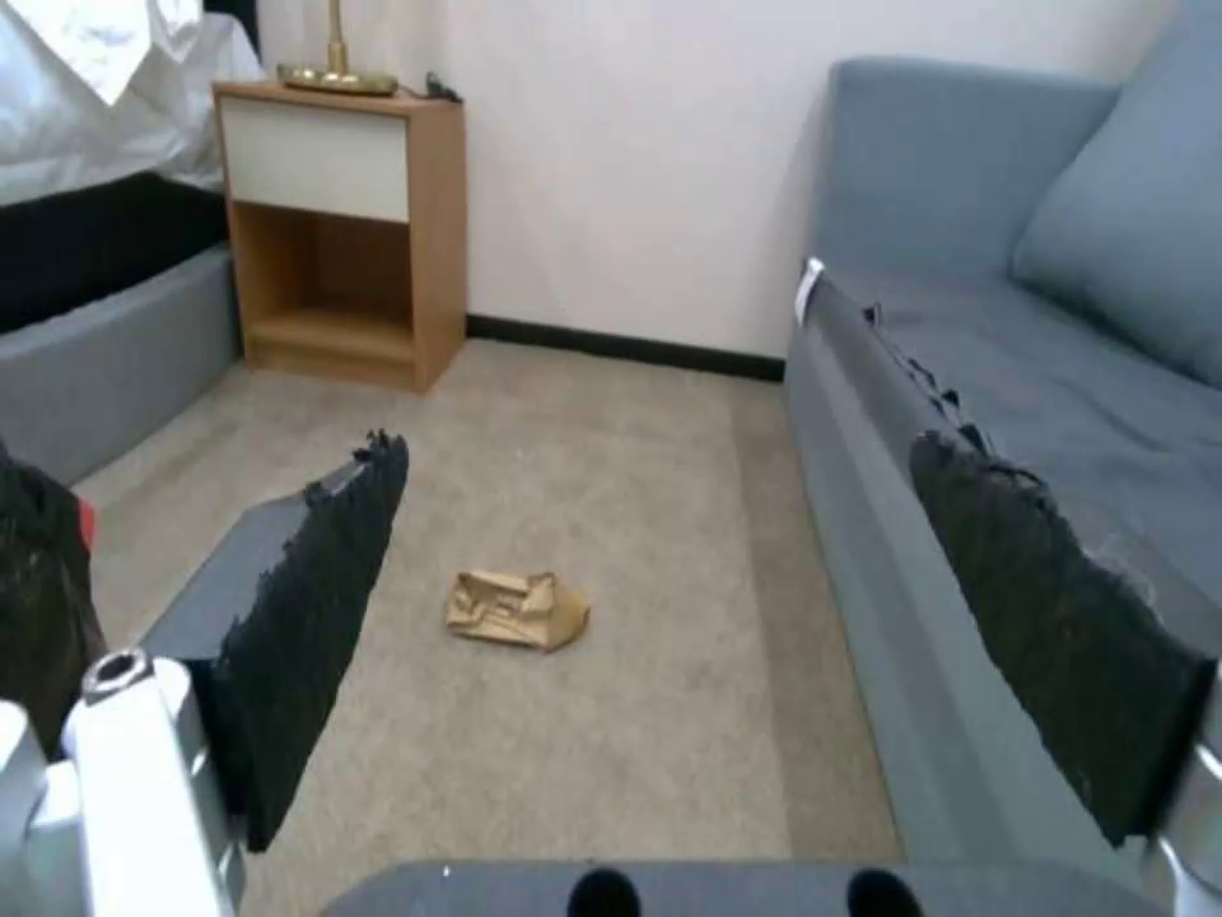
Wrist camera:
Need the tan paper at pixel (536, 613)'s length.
about 18.1 centimeters
